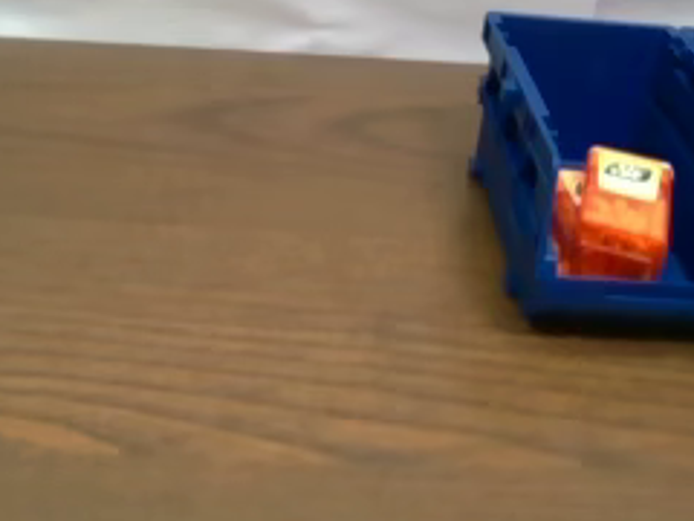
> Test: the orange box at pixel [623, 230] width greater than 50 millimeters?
nope
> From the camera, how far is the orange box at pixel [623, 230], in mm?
around 386 millimeters
